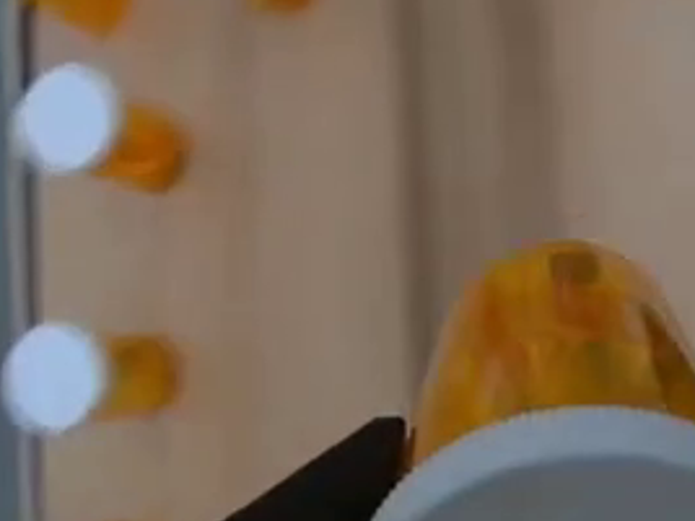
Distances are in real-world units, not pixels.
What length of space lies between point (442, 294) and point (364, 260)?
0.05 metres

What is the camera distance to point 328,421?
1.308 feet

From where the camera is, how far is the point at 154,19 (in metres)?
0.45

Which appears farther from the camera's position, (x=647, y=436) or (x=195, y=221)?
(x=195, y=221)

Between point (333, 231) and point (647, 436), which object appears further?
point (333, 231)

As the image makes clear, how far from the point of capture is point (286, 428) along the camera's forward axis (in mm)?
405

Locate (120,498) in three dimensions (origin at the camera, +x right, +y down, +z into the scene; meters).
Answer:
(-0.109, 0.118, 0.431)

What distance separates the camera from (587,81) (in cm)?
41.9

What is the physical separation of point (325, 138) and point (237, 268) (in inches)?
2.98

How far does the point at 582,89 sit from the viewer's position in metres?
0.42

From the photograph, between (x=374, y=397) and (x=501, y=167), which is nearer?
(x=374, y=397)

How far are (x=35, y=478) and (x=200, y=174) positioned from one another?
179mm

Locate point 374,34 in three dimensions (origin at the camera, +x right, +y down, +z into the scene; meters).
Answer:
(0.015, -0.107, 0.413)

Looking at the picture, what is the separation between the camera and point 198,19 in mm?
445

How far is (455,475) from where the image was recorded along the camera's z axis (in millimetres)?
67

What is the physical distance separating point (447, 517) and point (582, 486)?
11 millimetres

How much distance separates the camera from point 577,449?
0.06 metres

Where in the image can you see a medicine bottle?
(566,364)
